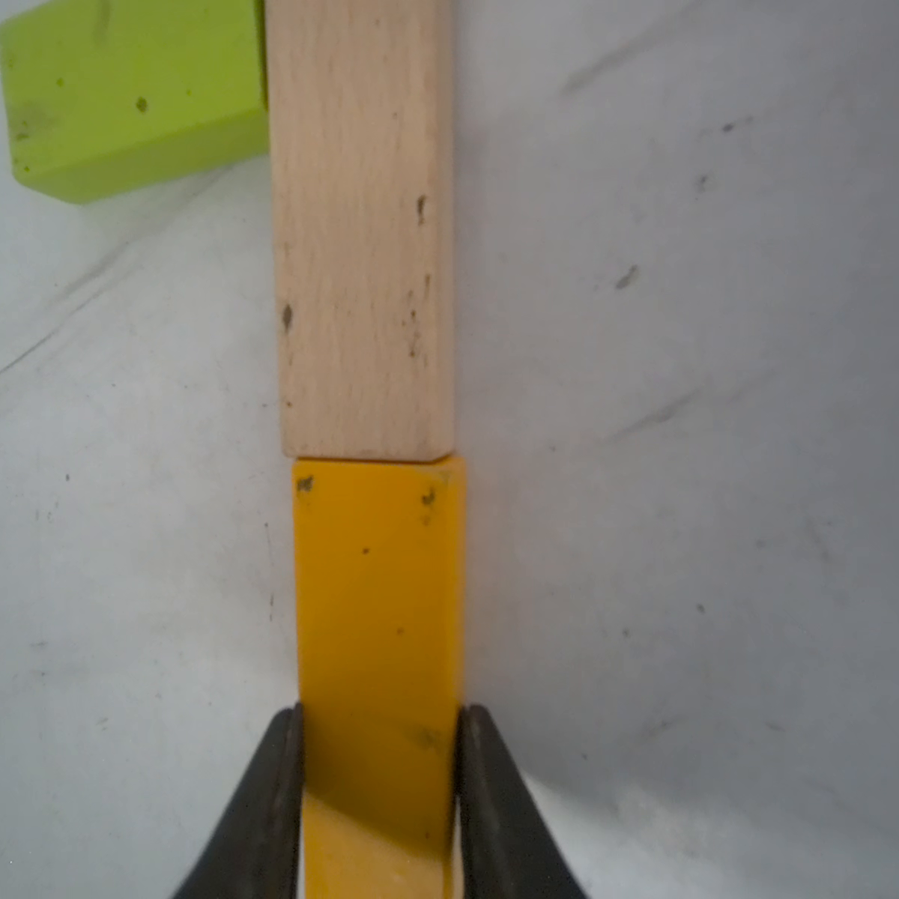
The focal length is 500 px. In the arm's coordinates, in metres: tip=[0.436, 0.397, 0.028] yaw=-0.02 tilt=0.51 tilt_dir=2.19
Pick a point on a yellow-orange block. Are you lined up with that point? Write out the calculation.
Yellow-orange block: at (379, 516)
Going straight down, the gripper lands at: (386, 737)
Error right in the picture ≈ 0.002 m
Error up in the picture ≈ 0.041 m
Picture right, in the arm's axes = (cos(yaw), sin(yaw)) = (cos(-0.02), sin(-0.02)) = (1.000, -0.020)
Picture up, in the arm's axes = (-sin(yaw), cos(yaw)) = (0.020, 1.000)
Move = error right × picture right + error up × picture up = 0.002 × (1.000, -0.020) + 0.041 × (0.020, 1.000) = (0.003, 0.041) m
Target = tip + move = (0.436, 0.397) + (0.003, 0.041) = (0.439, 0.438) m
Length of the move = √(0.003² + 0.041²) = 0.041 m
Lined up (within 0.02 m)? 0.041 ≥ 0.02, so no
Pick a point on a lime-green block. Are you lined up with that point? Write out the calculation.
Lime-green block: at (134, 82)
Going straight down, the gripper lands at: (386, 737)
Error right in the picture ≈ -0.044 m
Error up in the picture ≈ 0.111 m
Picture right, in the arm's axes = (cos(yaw), sin(yaw)) = (cos(-0.02), sin(-0.02)) = (1.000, -0.020)
Picture up, in the arm's axes = (-sin(yaw), cos(yaw)) = (0.020, 1.000)
Move = error right × picture right + error up × picture up = -0.044 × (1.000, -0.020) + 0.111 × (0.020, 1.000) = (-0.042, 0.112) m
Target = tip + move = (0.436, 0.397) + (-0.042, 0.112) = (0.394, 0.509) m
Length of the move = √((-0.042)² + 0.112²) = 0.120 m
Lined up (within 0.02 m)? 0.120 ≥ 0.02, so no
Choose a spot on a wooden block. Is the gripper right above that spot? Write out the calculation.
Wooden block: at (359, 58)
Going straight down, the gripper lands at: (386, 737)
Error right in the picture ≈ -0.001 m
Error up in the picture ≈ 0.107 m
Picture right, in the arm's axes = (cos(yaw), sin(yaw)) = (cos(-0.02), sin(-0.02)) = (1.000, -0.020)
Picture up, in the arm's axes = (-sin(yaw), cos(yaw)) = (0.020, 1.000)
Move = error right × picture right + error up × picture up = -0.001 × (1.000, -0.020) + 0.107 × (0.020, 1.000) = (0.001, 0.107) m
Target = tip + move = (0.436, 0.397) + (0.001, 0.107) = (0.437, 0.504) m
Length of the move = √(0.001² + 0.107²) = 0.107 m
Lined up (within 0.02 m)? 0.107 ≥ 0.02, so no
